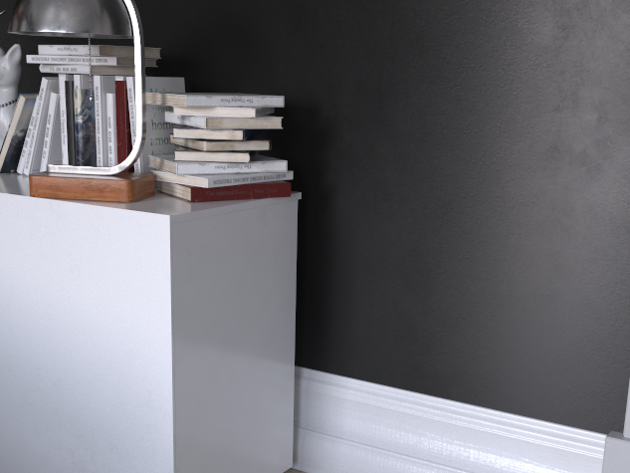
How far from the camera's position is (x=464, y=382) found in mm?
2443

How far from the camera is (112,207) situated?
2149 millimetres

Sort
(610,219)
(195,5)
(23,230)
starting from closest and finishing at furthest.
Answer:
(610,219) → (23,230) → (195,5)

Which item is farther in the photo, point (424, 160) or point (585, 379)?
point (424, 160)

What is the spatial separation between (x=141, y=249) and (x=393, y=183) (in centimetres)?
75

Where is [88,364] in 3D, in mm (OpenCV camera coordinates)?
(-586, 332, 2273)

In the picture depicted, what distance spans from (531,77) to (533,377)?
0.78 metres

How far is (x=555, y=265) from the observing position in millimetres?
2261

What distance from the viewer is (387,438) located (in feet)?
8.44

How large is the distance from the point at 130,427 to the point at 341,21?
124cm

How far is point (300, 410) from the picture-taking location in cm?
273

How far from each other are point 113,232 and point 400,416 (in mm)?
987

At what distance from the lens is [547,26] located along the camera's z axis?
2193 millimetres

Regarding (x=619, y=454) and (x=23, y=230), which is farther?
(x=23, y=230)

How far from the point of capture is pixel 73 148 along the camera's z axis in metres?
2.60

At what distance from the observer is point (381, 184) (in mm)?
2495

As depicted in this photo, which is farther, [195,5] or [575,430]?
[195,5]

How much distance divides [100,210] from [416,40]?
37.0 inches

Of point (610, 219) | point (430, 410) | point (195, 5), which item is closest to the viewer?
point (610, 219)

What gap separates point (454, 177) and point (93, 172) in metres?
0.95

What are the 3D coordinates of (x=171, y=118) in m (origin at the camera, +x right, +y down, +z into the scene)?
(-0.40, -0.33, 2.48)

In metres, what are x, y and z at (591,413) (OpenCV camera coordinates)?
(0.72, 0.46, 2.26)

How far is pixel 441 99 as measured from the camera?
2.37 m
